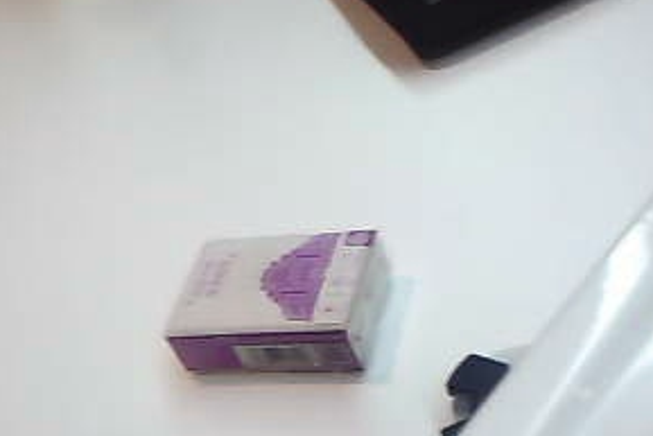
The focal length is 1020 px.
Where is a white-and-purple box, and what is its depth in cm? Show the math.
Position in the image: (283, 301)
Edges: (177, 301), (382, 301)
Size in pixels = 382 − 177 = 205 px
Actual size ≈ 7.9 cm
Distance = focal length × actual size ÷ size in pixels = 1020 × 7.9 ÷ 205 = 39.3 cm
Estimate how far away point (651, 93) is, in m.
0.440
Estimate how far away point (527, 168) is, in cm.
43.2
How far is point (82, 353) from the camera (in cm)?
44.2
